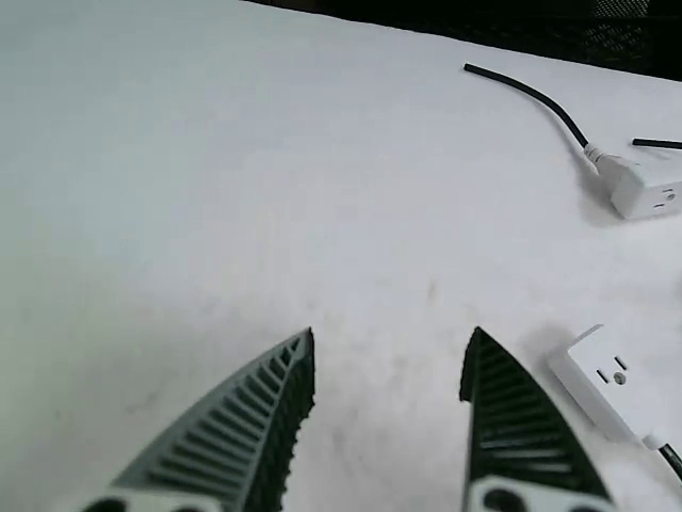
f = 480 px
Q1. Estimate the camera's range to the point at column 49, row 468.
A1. About 192 mm.

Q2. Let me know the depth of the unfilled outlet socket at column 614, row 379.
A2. About 208 mm.

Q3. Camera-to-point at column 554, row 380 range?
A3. About 220 mm.

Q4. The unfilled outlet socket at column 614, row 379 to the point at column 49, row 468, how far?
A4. About 235 mm.

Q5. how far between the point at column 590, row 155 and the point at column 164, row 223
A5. About 247 mm.

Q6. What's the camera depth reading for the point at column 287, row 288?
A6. About 239 mm.

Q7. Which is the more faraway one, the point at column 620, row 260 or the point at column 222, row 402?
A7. The point at column 620, row 260.

